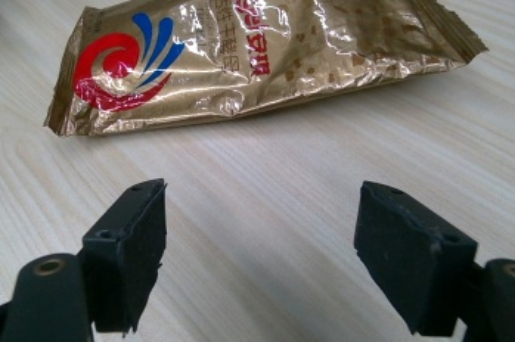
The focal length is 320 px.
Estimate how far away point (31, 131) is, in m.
0.176
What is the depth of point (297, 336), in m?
0.117
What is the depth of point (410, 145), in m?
0.145
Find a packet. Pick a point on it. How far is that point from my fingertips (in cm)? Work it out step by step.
Where the fingertips would meet: pixel (255, 195), depth ≈ 11.2 cm
Packet: pixel (250, 59), depth ≈ 15.5 cm
Ahead = object depth − fingertip depth = 15.5 − 11.2 = 4.3 cm
Right of the fingertips ≈ 0.1 cm
Down from the fingertips ≈ -6.3 cm
Straight-line distance = √(ahead² + right² + down²) = √(4.3² + 0.1² + (-6.3)²) = 7.6 cm
